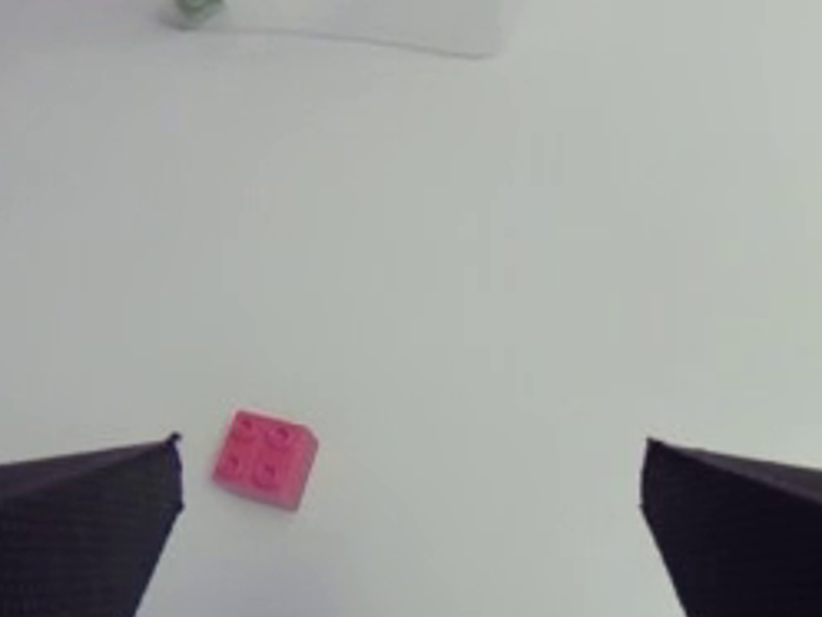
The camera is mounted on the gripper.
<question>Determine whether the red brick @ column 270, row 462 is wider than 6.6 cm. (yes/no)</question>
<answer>No</answer>
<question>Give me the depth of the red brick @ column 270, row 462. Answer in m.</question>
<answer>Looks like 0.279 m.</answer>
